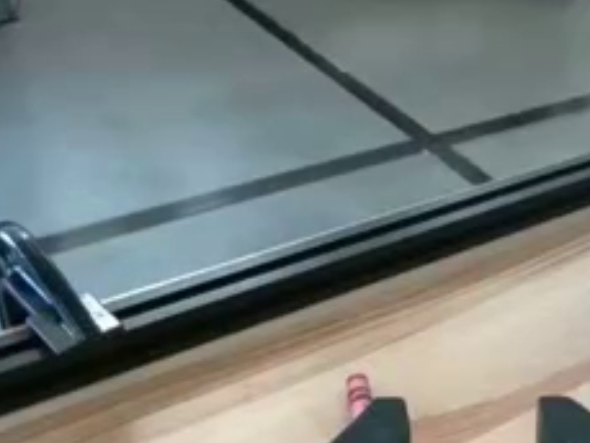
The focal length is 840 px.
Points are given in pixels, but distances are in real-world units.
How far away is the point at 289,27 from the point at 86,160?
1106 millimetres

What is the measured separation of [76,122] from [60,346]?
2.142 meters

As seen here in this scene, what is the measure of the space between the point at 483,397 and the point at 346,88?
234.7 centimetres

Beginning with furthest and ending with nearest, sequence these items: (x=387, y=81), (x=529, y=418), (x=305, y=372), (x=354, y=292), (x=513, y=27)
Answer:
1. (x=513, y=27)
2. (x=387, y=81)
3. (x=354, y=292)
4. (x=305, y=372)
5. (x=529, y=418)

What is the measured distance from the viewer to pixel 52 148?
225.1 centimetres

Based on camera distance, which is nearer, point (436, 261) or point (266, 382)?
point (266, 382)

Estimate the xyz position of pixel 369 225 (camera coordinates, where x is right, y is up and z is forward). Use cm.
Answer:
(3.6, -0.2, 39.0)

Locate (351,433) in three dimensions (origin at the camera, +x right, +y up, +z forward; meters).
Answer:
(0.006, -0.024, 0.091)

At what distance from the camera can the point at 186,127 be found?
237.6 cm

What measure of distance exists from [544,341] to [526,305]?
0.024m

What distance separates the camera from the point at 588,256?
394mm

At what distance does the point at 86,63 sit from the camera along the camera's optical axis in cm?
269.1

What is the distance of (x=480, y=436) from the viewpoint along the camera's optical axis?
29.9cm

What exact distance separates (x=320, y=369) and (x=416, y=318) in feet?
0.172

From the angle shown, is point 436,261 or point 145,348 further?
point 436,261

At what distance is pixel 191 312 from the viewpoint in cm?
33.9

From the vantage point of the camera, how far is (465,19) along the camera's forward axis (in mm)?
3188

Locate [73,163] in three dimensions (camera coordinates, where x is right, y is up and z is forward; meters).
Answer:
(-0.543, 0.139, 2.191)

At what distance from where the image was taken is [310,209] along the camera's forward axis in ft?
6.678

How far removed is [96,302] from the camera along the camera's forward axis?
0.331 meters

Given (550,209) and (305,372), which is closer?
(305,372)

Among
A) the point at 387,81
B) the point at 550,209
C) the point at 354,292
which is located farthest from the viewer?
the point at 387,81

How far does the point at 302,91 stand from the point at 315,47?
0.340m
